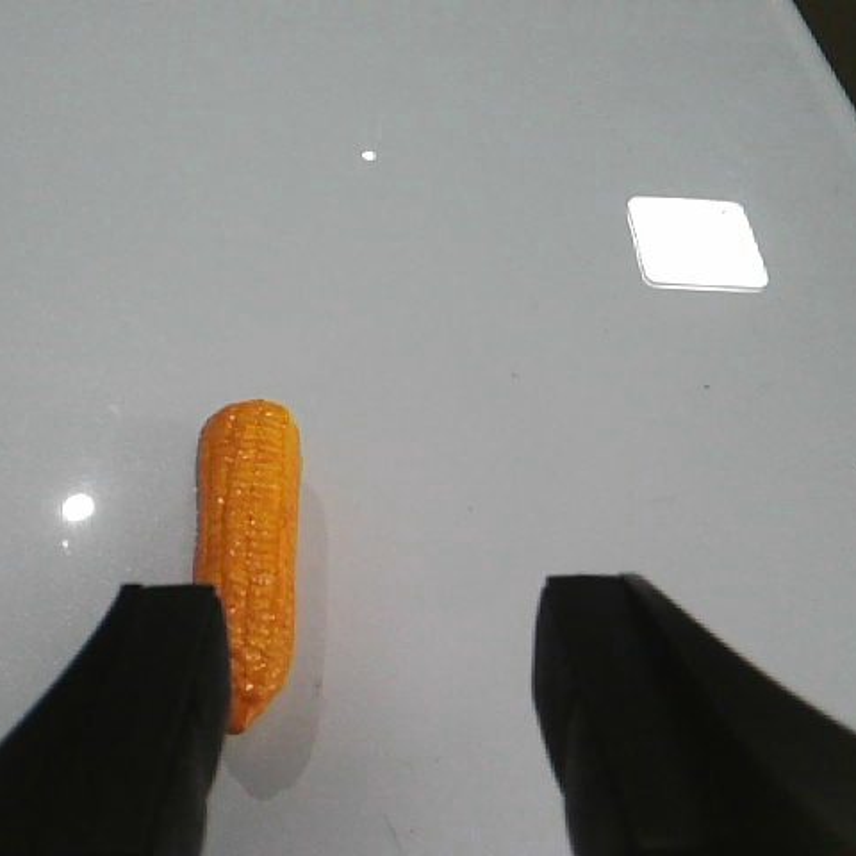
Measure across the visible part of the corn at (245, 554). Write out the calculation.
Actual size ≈ 13.0 cm
Endpoints: (240, 732), (251, 402)
Size in pixels = √((251 − 240)² + (732 − 402)²) = 330 px
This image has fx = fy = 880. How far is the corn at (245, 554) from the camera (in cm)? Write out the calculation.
Depth = focal length × actual size ÷ size in pixels = 880 × 13.0 ÷ 330 = 34.7 cm
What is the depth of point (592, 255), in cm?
50.2
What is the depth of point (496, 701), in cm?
34.3
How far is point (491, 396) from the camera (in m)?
0.435
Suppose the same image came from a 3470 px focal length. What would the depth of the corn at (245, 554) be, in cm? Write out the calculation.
Depth = focal length × actual size ÷ size in pixels = 3470 × 13.0 ÷ 330 = 136.7 cm
